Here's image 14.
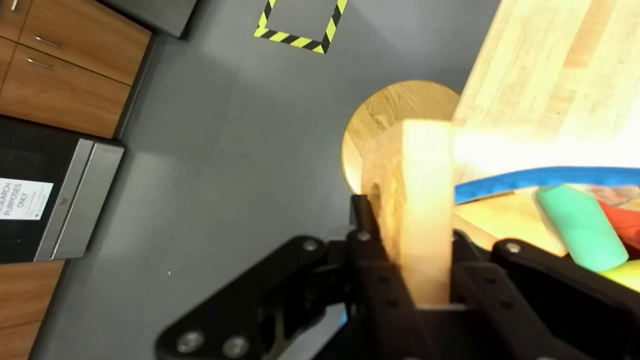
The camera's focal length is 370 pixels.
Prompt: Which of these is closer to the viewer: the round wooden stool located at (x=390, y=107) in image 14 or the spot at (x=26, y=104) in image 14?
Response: round wooden stool located at (x=390, y=107) in image 14

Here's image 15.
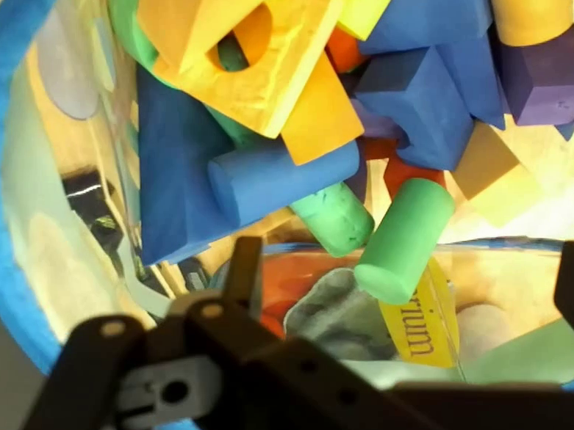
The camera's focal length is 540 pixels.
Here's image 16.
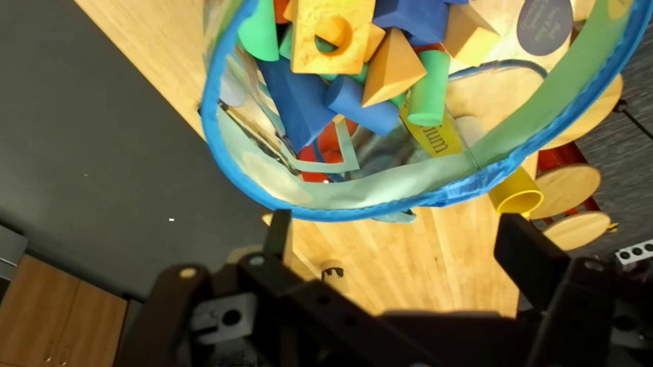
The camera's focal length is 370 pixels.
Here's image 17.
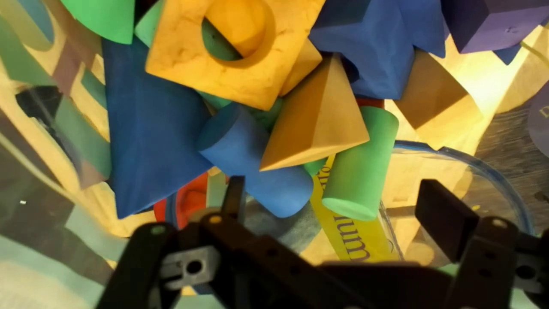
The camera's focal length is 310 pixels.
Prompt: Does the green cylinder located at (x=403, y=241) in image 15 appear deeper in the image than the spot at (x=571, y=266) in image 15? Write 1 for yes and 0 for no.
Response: 1

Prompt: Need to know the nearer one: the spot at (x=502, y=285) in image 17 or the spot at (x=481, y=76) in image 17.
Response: spot at (x=502, y=285) in image 17

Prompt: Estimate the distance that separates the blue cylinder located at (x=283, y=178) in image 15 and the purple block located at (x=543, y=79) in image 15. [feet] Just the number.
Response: 0.5

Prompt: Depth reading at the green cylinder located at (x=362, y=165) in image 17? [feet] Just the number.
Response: 0.7

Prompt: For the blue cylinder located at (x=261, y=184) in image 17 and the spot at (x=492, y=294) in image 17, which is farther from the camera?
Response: blue cylinder located at (x=261, y=184) in image 17

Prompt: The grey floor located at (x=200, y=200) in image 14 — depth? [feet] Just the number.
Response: 6.8

